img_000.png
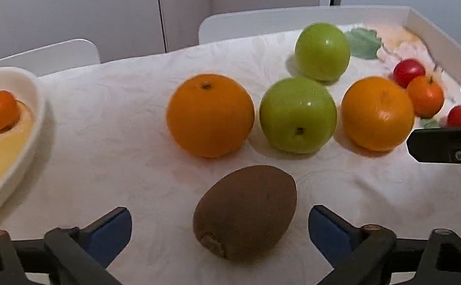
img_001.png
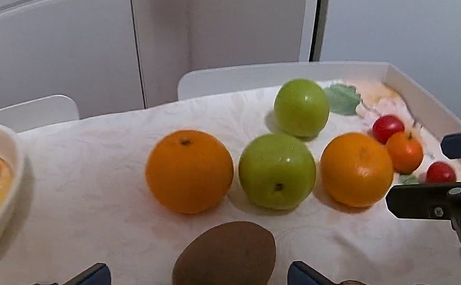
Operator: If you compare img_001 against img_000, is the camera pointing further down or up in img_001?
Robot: up
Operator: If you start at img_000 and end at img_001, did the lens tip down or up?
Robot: up
